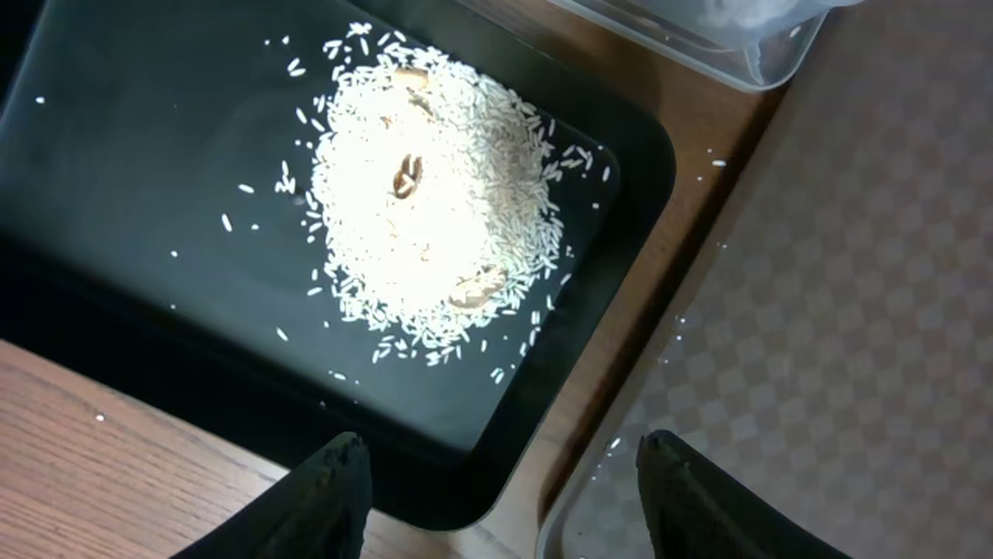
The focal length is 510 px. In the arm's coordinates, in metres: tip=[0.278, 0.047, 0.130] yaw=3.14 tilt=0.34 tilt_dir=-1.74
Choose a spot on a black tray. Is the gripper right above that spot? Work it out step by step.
Black tray: pixel (160, 126)
Spot straight below the gripper: (481, 318)
Gap right in the image ≈ -0.139 m
Gap up in the image ≈ 0.084 m
Image right, in the arm's axes = (cos(yaw), sin(yaw)) = (cos(3.14), sin(3.14)) = (-1.000, 0.002)
Image up, in the arm's axes = (-sin(yaw), cos(yaw)) = (-0.002, -1.000)
Move = gap right × image right + gap up × image up = -0.139 × (-1.000, 0.002) + 0.084 × (-0.002, -1.000) = (0.139, -0.084) m
New position = tip + move = (0.278, 0.047) + (0.139, -0.084) = (0.417, -0.037) m
Distance to move = √(0.139² + (-0.084)²) = 0.162 m
Lined up (within 0.02 m)? 0.162 ≥ 0.02, so no
